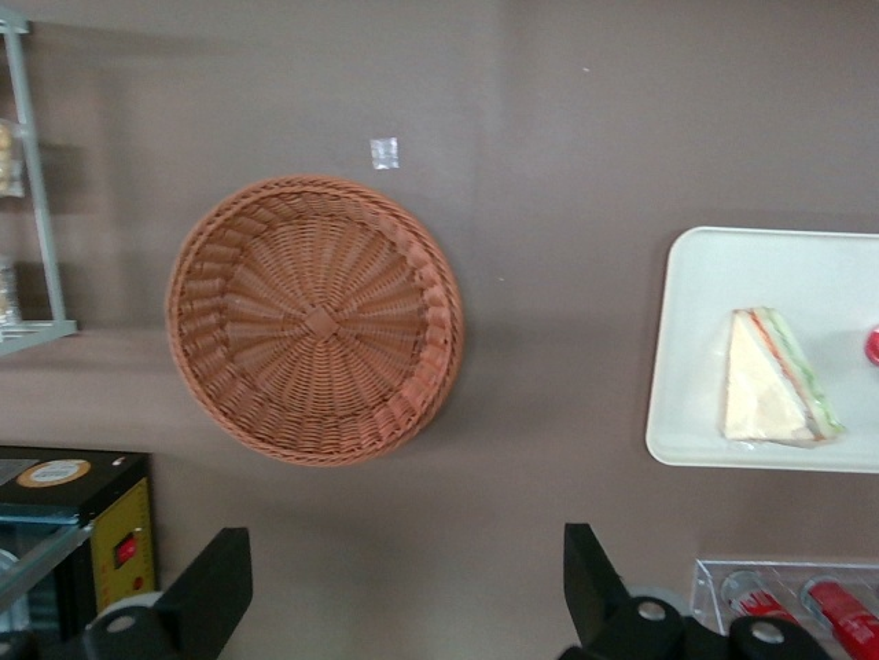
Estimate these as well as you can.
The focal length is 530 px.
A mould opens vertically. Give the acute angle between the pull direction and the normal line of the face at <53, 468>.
89°.
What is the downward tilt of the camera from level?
78°.
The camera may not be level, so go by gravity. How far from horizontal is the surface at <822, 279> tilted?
1°.
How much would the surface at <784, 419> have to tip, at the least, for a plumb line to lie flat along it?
7°.
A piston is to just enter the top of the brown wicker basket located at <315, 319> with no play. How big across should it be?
27.4 centimetres.
